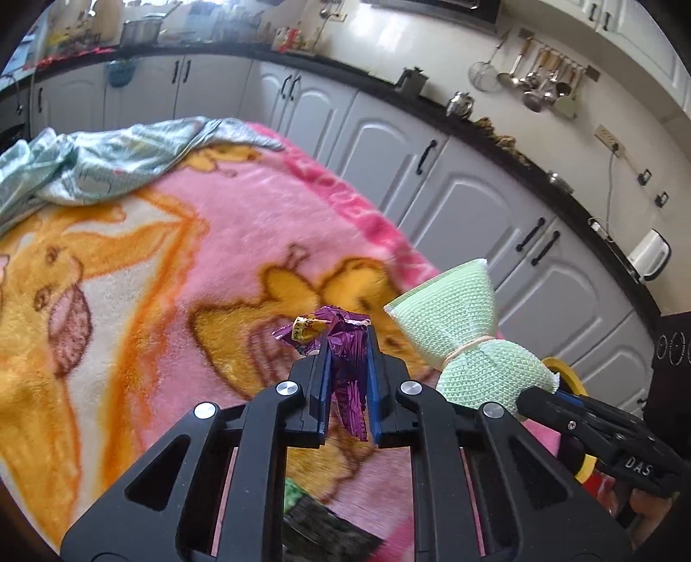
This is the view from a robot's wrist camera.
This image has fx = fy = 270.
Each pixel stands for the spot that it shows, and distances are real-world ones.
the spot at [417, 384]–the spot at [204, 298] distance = 17 centimeters
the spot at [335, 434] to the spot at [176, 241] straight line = 21 centimeters
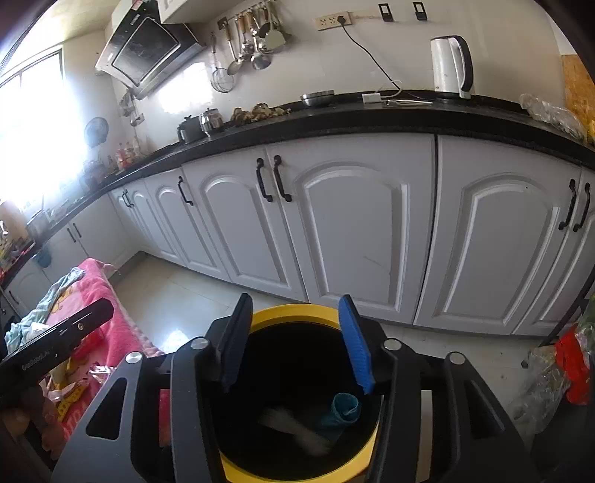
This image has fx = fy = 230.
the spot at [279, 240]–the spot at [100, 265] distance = 69 centimeters
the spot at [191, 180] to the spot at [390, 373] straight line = 84 centimeters
